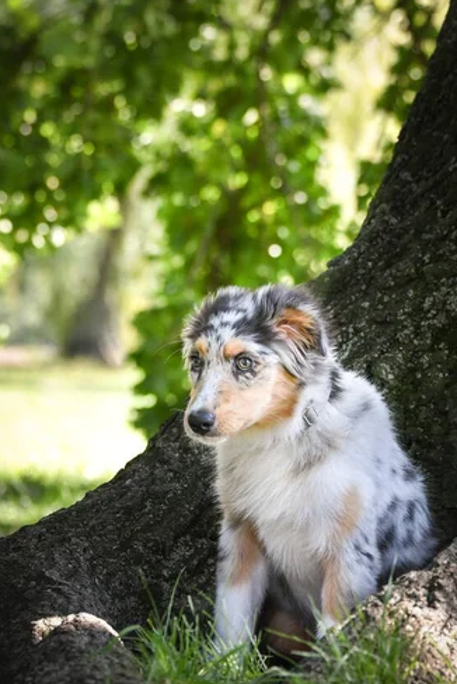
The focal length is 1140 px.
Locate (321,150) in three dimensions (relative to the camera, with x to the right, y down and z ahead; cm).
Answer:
(80, -165, 991)

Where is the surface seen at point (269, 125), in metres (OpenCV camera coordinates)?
(0.34, -1.79, 9.51)

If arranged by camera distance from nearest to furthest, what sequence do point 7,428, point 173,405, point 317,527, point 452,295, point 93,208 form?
point 317,527
point 452,295
point 173,405
point 93,208
point 7,428

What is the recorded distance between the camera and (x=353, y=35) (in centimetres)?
1073

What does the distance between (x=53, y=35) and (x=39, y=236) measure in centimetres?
200

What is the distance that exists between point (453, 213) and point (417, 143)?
490mm

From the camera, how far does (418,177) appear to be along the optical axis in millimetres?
5016

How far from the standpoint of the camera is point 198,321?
4.13 meters

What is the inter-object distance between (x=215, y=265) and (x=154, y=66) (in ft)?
5.56

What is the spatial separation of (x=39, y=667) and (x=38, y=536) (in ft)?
2.95

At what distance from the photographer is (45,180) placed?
983 centimetres

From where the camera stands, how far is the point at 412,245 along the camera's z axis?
190 inches

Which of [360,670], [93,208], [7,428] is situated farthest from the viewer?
[7,428]

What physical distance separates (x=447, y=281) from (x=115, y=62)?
533 centimetres

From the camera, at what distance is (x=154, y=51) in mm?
9258

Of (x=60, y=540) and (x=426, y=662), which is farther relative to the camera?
(x=60, y=540)

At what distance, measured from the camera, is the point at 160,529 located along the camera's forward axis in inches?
173

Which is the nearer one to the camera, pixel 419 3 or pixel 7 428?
pixel 419 3

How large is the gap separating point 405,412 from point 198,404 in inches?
44.3

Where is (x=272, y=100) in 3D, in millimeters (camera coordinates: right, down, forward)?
(380, -2081, 9905)

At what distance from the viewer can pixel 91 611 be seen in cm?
379

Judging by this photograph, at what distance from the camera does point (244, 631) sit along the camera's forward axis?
13.0ft

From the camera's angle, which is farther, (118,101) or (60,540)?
(118,101)
